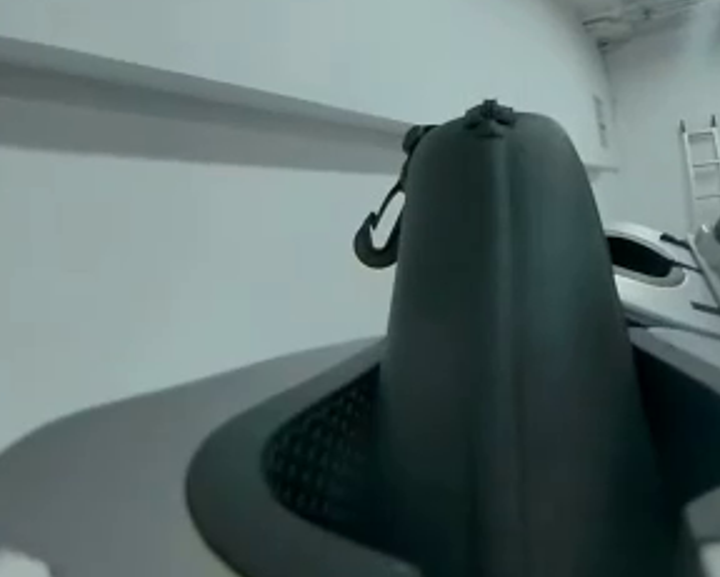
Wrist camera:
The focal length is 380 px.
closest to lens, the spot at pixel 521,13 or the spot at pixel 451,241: The spot at pixel 451,241
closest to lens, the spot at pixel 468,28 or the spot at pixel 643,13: The spot at pixel 468,28
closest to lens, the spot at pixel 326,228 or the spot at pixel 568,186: The spot at pixel 568,186
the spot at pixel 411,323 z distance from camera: 97 millimeters
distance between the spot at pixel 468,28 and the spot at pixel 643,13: 2534 millimeters
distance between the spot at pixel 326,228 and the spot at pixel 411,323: 1080 millimeters
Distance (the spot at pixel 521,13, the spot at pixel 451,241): 2279 millimeters
